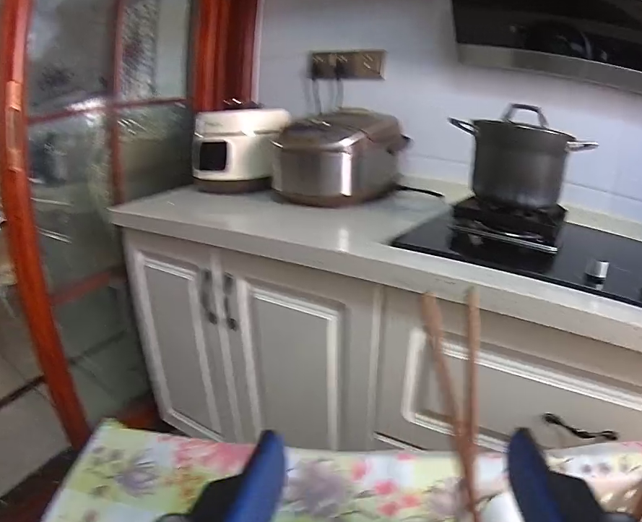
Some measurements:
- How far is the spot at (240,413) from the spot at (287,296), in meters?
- Approx. 0.399 meters
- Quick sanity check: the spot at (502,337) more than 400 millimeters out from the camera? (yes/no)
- Yes
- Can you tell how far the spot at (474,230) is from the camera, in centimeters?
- Approx. 80.1 centimeters
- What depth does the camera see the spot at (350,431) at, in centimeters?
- Approx. 87.1 centimeters
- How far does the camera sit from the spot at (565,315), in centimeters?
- Approx. 53.9 centimeters
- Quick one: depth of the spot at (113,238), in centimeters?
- Approx. 131.0 centimeters
